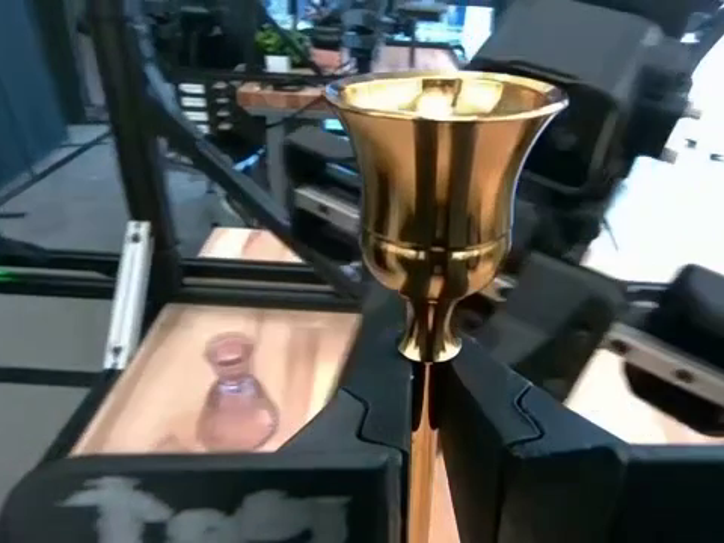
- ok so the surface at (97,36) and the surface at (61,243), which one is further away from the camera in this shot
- The surface at (61,243), by depth.
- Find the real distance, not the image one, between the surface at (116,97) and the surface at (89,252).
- The distance is about 249 mm.
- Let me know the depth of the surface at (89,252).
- About 631 mm from the camera.
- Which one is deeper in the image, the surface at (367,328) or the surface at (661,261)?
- The surface at (661,261) is more distant.
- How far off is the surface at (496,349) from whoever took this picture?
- Roughly 139 mm.
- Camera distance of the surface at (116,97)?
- 458 mm.
